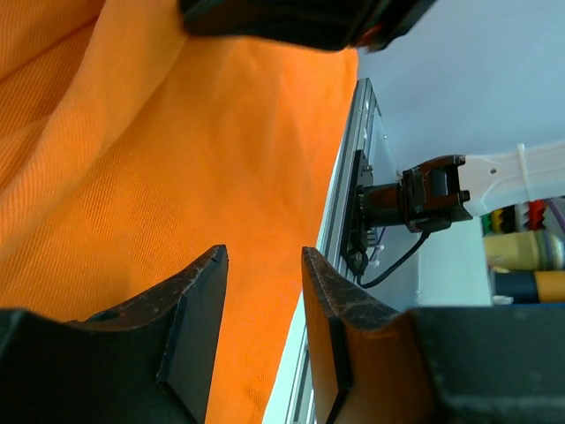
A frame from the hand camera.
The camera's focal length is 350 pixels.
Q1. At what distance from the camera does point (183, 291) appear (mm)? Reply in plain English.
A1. The z-distance from the camera to point (183, 291) is 90 mm.

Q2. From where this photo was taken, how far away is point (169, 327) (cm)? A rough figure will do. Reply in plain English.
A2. Point (169, 327) lies at roughly 7 cm from the camera.

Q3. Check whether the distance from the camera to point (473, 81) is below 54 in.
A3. yes

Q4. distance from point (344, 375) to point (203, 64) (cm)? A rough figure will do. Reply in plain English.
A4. The distance from point (344, 375) to point (203, 64) is 21 cm.

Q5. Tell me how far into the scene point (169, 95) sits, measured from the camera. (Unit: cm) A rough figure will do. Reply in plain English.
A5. Point (169, 95) has a depth from the camera of 19 cm.

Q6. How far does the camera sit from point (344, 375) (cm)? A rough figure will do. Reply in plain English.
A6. Seen from the camera, point (344, 375) lies at a depth of 5 cm.

